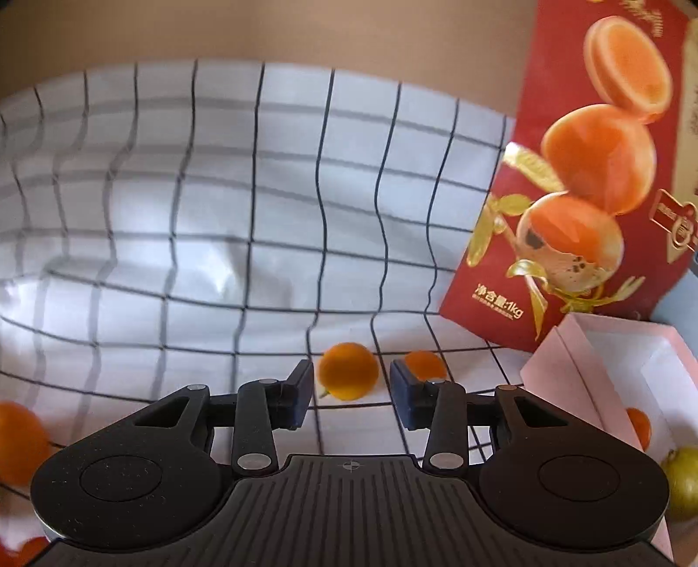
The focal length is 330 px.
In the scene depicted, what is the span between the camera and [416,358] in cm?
19.1

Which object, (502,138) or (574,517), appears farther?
(502,138)

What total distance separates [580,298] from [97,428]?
0.327 meters

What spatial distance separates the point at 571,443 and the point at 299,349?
173 mm

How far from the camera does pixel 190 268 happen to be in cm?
17.2

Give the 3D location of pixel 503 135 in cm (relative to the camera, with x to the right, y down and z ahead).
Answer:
(12.6, -12.5, 22.4)

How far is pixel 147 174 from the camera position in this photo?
164 mm

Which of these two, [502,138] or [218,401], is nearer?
[218,401]

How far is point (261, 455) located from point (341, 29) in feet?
0.768

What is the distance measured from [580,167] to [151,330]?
283mm

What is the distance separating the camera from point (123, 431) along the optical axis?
59mm

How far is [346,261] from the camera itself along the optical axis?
0.704 feet

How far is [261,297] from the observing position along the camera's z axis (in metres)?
0.190

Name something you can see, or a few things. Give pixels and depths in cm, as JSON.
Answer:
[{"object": "checked tablecloth", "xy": [219, 218], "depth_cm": 17.7}]

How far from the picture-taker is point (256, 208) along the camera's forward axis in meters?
0.190

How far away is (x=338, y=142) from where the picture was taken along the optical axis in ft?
0.708

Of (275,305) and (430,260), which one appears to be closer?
(275,305)

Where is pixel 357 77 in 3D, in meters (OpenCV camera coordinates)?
(0.005, -0.143, 0.189)
